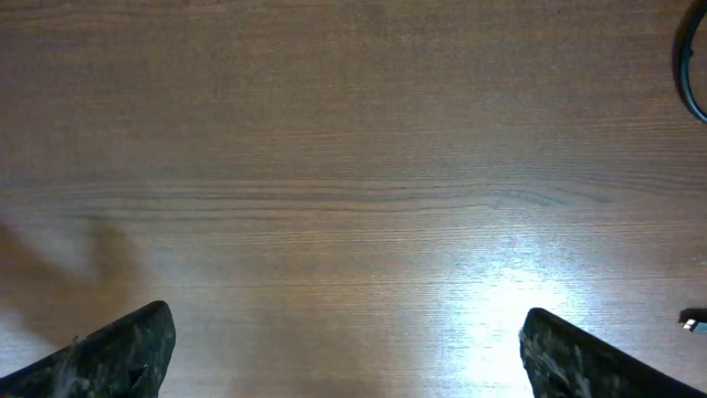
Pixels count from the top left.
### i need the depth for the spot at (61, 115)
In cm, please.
30.3 cm

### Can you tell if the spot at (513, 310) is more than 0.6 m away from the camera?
no

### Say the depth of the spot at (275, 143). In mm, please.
303 mm

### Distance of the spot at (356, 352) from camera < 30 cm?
no

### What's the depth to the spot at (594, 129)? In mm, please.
292 mm

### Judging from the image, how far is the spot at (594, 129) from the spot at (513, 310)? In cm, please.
17.6 cm

